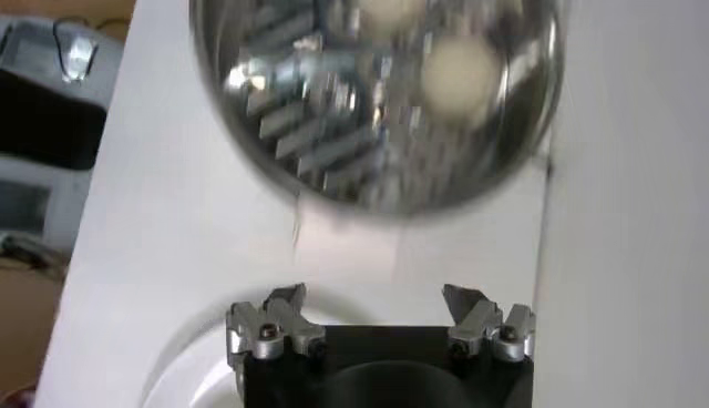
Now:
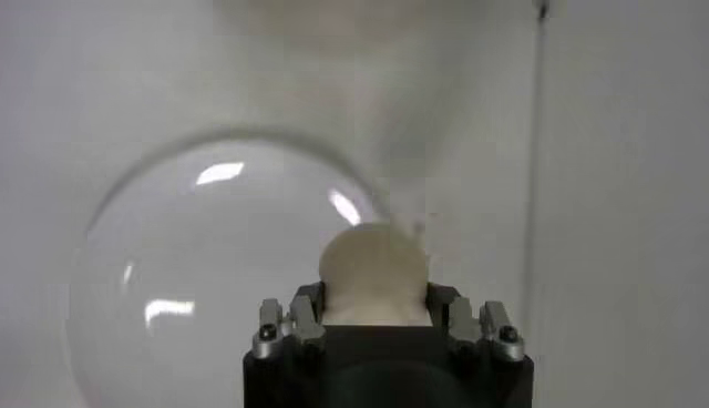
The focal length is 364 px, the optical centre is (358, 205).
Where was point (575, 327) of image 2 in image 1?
out of view
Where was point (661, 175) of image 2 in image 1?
[638, 349]
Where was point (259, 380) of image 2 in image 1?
on the gripper
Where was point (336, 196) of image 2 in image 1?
hidden
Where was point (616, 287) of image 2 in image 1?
out of view
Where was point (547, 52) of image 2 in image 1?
[550, 196]
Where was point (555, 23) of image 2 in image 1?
[558, 171]
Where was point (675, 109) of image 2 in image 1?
[649, 295]
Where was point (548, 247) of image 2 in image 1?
[545, 373]
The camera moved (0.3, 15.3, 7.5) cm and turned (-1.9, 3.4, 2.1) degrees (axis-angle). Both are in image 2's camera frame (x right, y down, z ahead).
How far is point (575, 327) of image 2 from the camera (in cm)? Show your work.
Match in image 1: out of view, so can't triangulate
Estimated depth ≈ 39.1 cm
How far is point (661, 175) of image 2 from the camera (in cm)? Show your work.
Match in image 1: (638, 349)
Lens distortion: small
With the camera's turn undone = (638, 349) rotated by (1.9, -3.4, -2.1) degrees = (607, 320)
Shift in y = 320 - 175 = 145 px
Pixels from centre = 320 - 205 = 115 px
Depth = (focal length * move down - pixels from centre * move ahead) / shift = (364 * 15.3 - 115 * 7.5) / 145 = (5569.2 - 862.5) / 145 = 4706.7 / 145 = 32.5 cm
